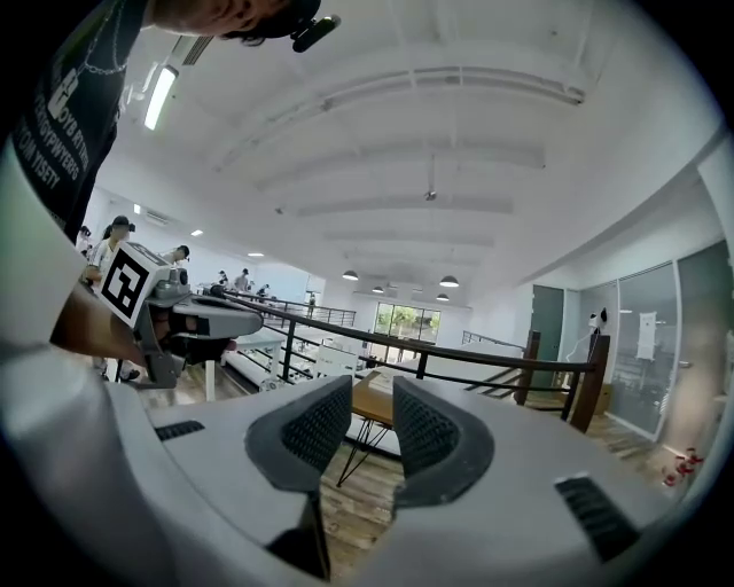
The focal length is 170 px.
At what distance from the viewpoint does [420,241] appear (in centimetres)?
520.2

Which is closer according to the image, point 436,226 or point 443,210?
point 443,210

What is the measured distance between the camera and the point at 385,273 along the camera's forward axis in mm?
6979

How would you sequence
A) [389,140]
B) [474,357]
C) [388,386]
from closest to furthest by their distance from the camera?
[388,386] → [474,357] → [389,140]

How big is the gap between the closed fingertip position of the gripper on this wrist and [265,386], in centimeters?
216.4

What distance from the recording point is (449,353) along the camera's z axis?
1.27 metres

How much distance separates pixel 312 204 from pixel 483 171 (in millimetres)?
4257

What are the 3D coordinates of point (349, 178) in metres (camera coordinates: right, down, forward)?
(-0.423, -2.422, 3.276)

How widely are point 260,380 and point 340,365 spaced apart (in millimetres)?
1304

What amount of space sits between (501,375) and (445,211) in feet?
11.91

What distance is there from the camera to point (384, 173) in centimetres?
298.5

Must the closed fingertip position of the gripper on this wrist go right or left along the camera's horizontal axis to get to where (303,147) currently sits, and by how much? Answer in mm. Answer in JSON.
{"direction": "left", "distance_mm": 1176}

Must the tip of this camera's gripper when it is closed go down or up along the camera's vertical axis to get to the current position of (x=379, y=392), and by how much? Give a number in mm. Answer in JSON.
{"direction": "down", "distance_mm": 570}

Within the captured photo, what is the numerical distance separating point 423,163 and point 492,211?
6.273ft

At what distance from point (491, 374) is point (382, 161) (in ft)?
13.01

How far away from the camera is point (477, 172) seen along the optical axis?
2.39 metres

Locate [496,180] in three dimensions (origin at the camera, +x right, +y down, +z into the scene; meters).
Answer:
(2.319, -2.043, 2.414)

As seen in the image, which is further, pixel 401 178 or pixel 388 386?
pixel 401 178

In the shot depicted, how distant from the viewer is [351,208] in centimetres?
426.7

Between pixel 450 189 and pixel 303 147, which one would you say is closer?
pixel 303 147

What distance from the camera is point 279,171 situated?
312.8 centimetres

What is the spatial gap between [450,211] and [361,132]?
2.65 m

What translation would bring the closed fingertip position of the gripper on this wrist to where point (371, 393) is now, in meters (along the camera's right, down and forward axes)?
(0.018, 0.566, 0.856)

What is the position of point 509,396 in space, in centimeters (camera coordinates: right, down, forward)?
(233.4, 173.0, 213.9)

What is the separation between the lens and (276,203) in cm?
449.0

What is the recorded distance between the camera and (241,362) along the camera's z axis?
213.2 centimetres

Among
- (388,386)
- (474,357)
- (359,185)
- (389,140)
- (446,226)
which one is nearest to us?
(388,386)
